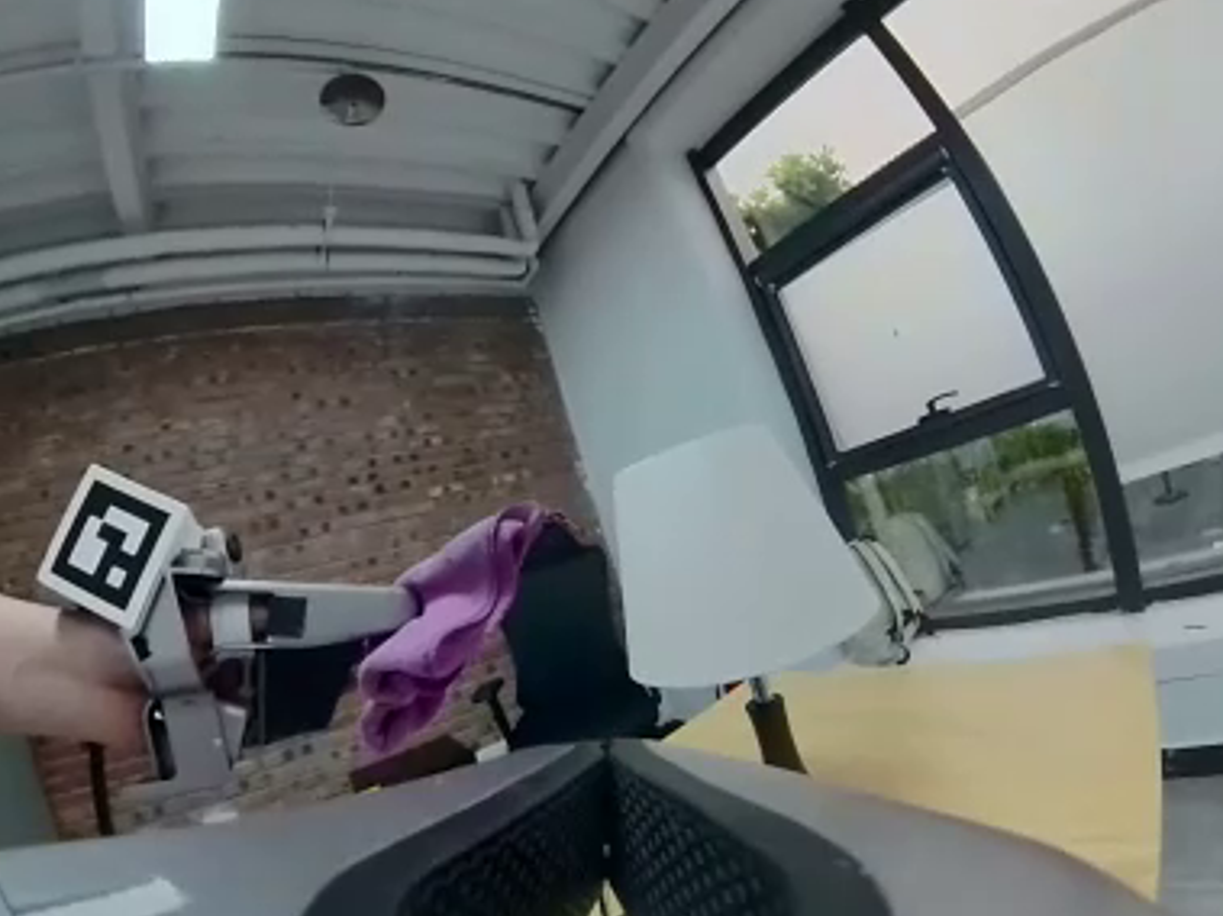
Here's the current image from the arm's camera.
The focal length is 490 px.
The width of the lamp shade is 17 cm.
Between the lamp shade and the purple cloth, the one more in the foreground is the purple cloth.
